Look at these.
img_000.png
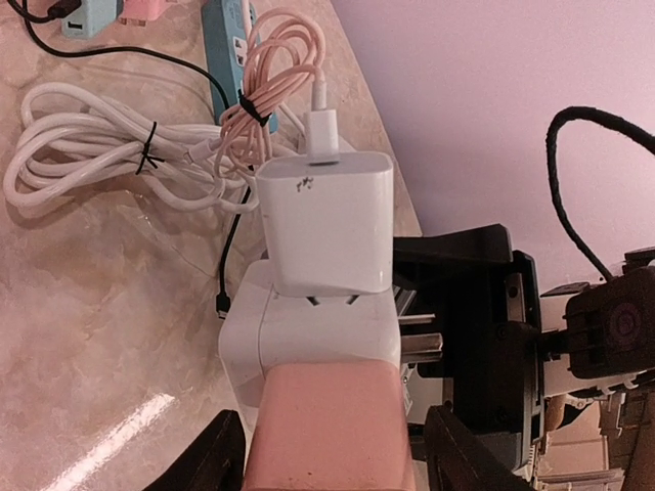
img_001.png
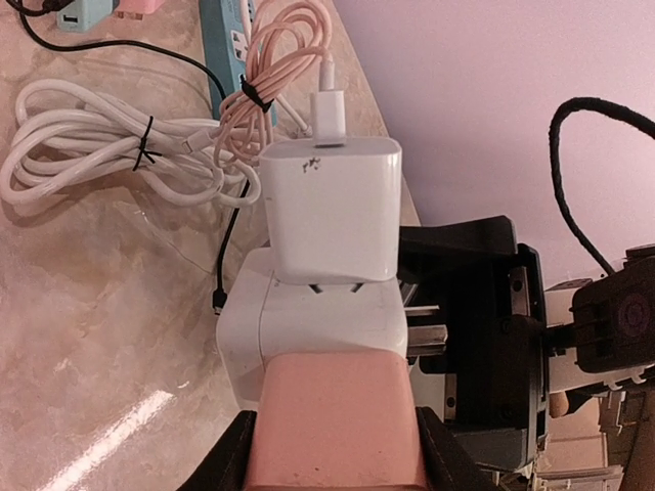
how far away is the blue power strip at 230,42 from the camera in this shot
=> 28.0 cm
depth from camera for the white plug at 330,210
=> 10.2 cm
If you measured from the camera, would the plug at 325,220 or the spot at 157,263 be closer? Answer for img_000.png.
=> the plug at 325,220
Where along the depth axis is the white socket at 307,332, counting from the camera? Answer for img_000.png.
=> 10.6 cm
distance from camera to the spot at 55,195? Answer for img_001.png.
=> 17.3 cm
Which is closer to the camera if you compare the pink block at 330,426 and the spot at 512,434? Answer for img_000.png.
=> the pink block at 330,426
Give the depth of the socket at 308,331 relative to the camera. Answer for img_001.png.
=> 10.0 cm
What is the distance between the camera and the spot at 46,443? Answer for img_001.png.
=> 13.7 cm
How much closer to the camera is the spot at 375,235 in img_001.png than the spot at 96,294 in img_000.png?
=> 8.4 cm
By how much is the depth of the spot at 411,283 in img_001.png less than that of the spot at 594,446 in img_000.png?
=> 267.7 cm
